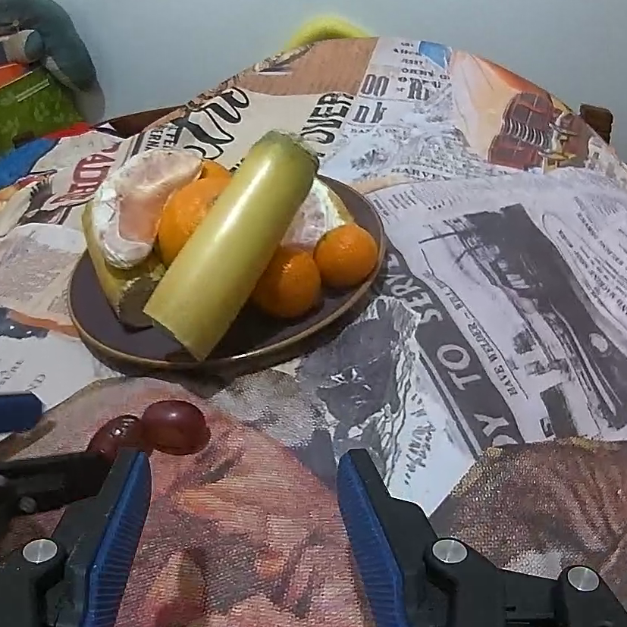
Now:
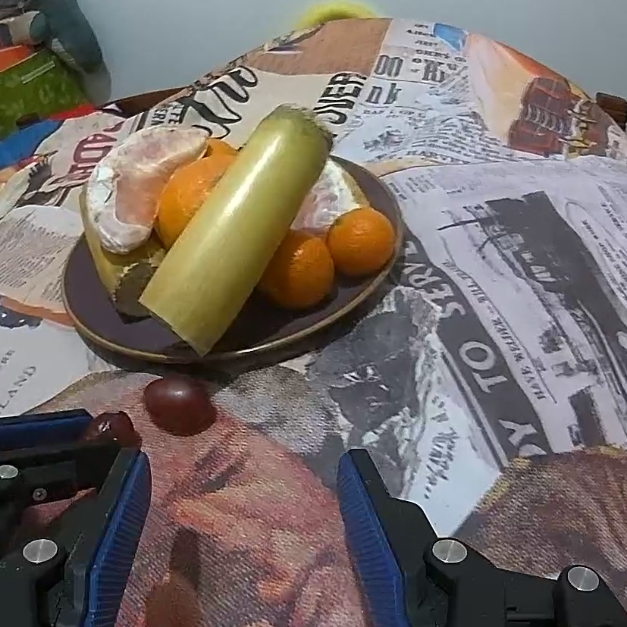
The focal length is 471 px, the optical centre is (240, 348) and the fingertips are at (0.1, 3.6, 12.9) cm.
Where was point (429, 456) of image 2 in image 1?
[409, 446]
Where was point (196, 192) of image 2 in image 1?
[194, 212]
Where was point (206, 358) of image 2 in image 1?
[204, 364]
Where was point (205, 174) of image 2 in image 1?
[201, 195]
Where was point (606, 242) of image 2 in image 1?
[580, 250]
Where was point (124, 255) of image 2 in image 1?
[127, 270]
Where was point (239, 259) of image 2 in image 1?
[234, 273]
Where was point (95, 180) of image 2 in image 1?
[98, 200]
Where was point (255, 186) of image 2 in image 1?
[248, 205]
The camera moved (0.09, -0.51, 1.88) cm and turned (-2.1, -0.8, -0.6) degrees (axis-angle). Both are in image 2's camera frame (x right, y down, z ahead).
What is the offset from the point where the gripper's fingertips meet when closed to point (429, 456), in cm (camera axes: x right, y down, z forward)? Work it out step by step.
In image 1: (409, 446)
Lens distortion: large, but it mostly cancels out here
Corrected for the turn = (409, 446) rotated by (2.1, 0.8, 0.6) degrees = (414, 430)
Shift in y = 430 - 456 = -26 px
Pixels from centre = 430 - 348 = 82 px
Depth = (focal length · move down - pixels from centre · move ahead) / shift = (471 · (-0.51) - 82 · 1.88) / (-26) = (-240.21 - 154.16) / (-26) = -394.37 / (-26) = 15.2 cm
Right of the camera ≈ 6.6 cm
Down from the camera ≈ 3.7 cm
From the fingertips = (right, down, depth) - fingertips = (6.6, 3.7, 15.2) - (0.1, 3.6, 12.9) = (6.5, 0.1, 2.3) cm
Between the fingers? no
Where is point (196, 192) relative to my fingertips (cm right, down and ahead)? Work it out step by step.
In image 1: (194, 212)
Lens distortion: small
Corrected for the turn = (194, 212) rotated by (2.1, 0.8, 0.6) degrees = (202, 193)
Shift in x = 202 - 196 = 6 px, too small to triangulate
Depth ≈ 21.2 cm
Right of the camera ≈ -2.0 cm
Down from the camera ≈ -7.3 cm
From the fingertips = (right, down, depth) - fingertips = (-2.0, -7.3, 21.2) - (0.1, 3.6, 12.9) = (-2.1, -10.9, 8.3) cm
Between the fingers? no
